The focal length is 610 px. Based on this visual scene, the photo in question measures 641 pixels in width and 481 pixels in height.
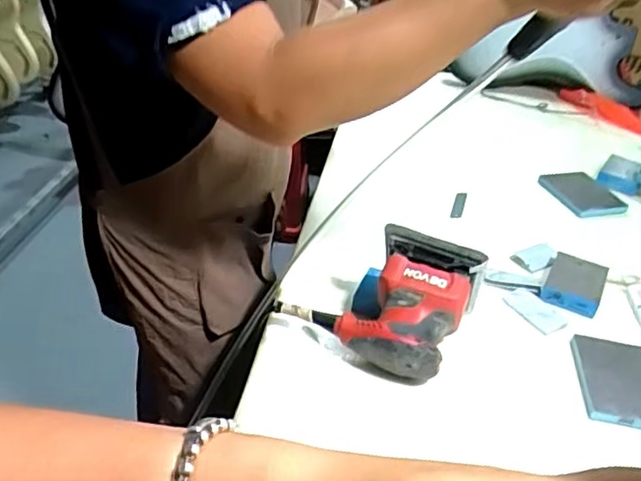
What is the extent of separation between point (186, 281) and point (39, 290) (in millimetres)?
1437

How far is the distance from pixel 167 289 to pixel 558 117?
91.5 centimetres

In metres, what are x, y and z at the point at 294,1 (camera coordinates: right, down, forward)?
(-0.030, -0.278, 0.715)

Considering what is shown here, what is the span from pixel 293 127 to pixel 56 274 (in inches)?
68.99

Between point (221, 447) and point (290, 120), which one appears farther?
point (290, 120)

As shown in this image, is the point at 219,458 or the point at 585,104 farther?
the point at 585,104

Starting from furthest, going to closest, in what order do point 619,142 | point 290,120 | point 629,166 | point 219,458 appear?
point 619,142
point 629,166
point 290,120
point 219,458

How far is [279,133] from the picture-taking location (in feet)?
1.673

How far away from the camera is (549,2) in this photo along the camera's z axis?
17.99 inches

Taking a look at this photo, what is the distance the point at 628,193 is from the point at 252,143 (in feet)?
2.232

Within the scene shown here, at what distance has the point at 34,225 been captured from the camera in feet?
6.579

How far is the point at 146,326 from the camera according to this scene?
0.831 m

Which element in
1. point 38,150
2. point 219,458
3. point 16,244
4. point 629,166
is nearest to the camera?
point 219,458

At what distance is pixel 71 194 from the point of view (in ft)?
6.822

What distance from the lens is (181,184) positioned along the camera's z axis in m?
0.751

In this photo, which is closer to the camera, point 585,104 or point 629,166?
point 629,166

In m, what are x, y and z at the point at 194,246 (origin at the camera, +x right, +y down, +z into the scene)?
(-0.156, 0.007, 0.756)

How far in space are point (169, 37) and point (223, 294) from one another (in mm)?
397

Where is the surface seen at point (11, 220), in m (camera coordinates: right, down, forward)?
(-0.966, -0.062, 1.915)

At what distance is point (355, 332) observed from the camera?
641mm

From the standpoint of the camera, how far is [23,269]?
1.984m

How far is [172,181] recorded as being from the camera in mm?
746

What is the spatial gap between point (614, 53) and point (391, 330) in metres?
0.992
